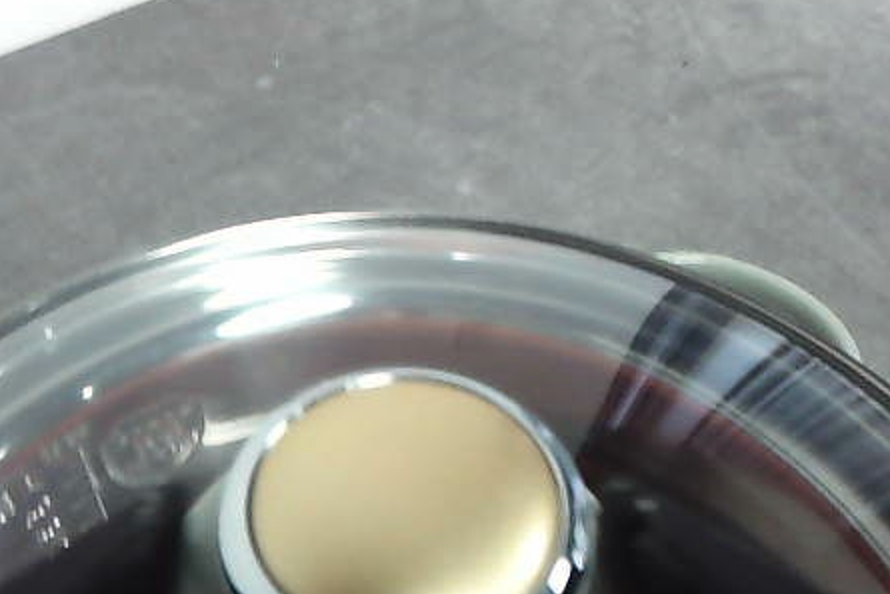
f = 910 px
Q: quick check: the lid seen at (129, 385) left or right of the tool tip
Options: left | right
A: left
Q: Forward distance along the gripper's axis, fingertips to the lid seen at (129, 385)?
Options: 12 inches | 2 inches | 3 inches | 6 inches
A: 3 inches
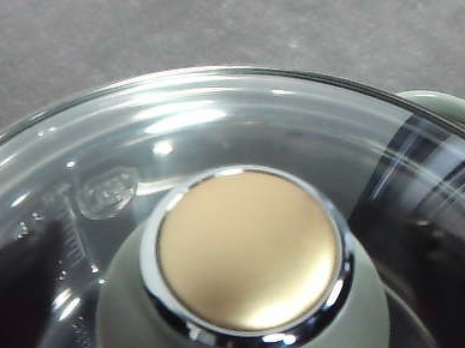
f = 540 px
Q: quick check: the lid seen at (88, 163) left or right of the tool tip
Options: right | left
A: left
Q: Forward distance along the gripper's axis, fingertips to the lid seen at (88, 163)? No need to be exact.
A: 4 inches.
